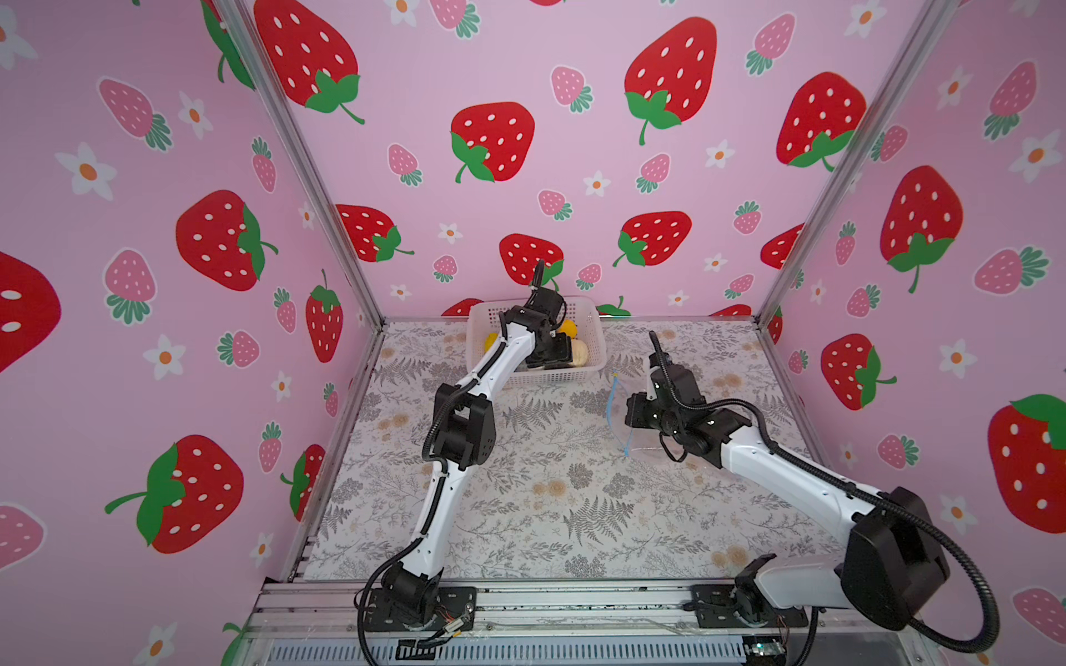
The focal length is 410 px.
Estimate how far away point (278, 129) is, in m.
0.821
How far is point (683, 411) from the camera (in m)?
0.641
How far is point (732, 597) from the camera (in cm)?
76.0
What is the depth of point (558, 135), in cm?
87.6
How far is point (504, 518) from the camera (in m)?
0.869
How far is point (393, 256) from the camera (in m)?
1.103
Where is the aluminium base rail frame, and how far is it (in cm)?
(294, 622), 74.4 cm
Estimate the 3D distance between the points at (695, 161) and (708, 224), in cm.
18.0
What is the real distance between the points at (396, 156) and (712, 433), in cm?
86.5
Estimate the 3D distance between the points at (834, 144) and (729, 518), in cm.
84.5
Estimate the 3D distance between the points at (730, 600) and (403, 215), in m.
1.106
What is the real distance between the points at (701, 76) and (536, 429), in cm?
82.4
